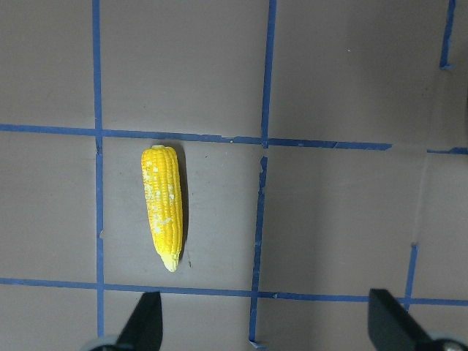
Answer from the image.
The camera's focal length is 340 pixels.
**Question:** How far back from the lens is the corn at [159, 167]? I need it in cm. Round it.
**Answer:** It's 45 centimeters away.

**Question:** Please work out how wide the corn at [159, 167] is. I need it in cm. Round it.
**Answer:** Something like 4 centimeters.

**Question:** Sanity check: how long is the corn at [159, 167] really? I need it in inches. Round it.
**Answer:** I make the corn at [159, 167] about 7 inches.

